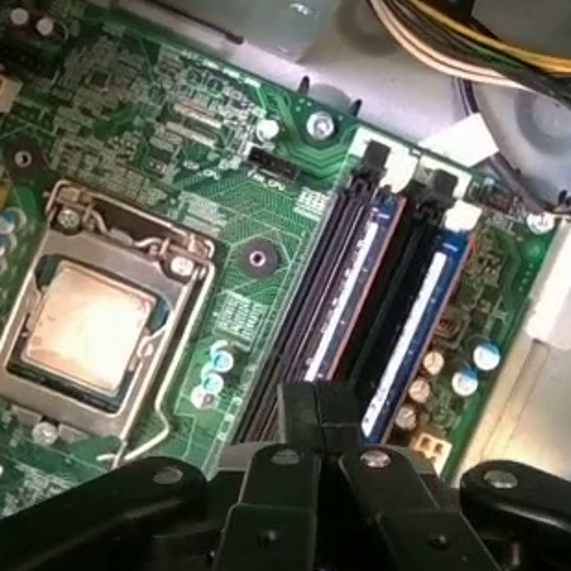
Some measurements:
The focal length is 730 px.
**Pushed sideways the long way to the frame's border, which border does the processor socket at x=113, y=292 hit, right or left?**
Right

**Which direction of camera yaw, right or left, would take the processor socket farther from the middle of the image?**
Right

